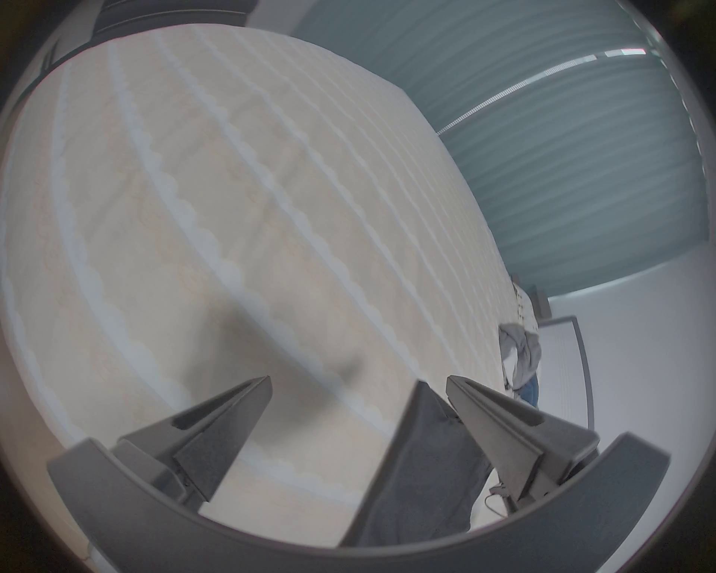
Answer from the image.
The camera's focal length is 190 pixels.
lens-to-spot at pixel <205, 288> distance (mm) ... 102
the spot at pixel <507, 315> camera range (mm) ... 737
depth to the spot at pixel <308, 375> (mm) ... 134
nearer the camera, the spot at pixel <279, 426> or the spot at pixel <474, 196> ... spot at pixel <279, 426>
